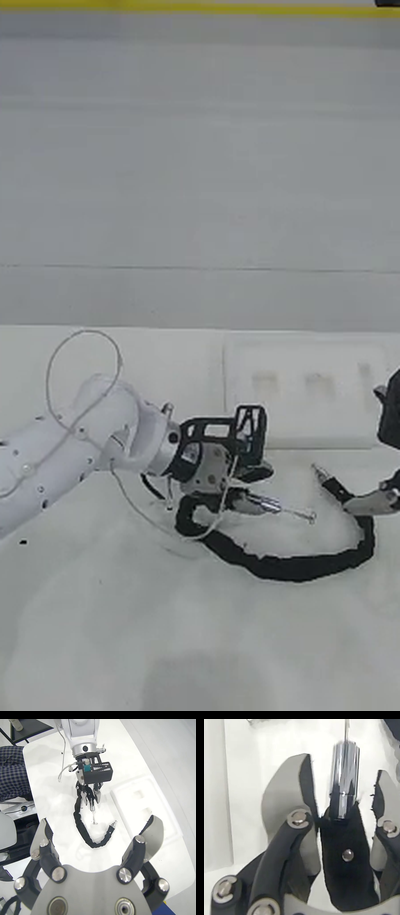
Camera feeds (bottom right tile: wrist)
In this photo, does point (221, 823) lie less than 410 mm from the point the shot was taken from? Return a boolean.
True
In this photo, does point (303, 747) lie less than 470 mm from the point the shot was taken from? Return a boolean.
True
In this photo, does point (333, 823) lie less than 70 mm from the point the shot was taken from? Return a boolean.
False
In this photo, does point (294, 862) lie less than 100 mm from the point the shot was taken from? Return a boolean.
True
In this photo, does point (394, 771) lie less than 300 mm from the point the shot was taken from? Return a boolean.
True
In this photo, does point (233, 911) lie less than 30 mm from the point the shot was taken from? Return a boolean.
False
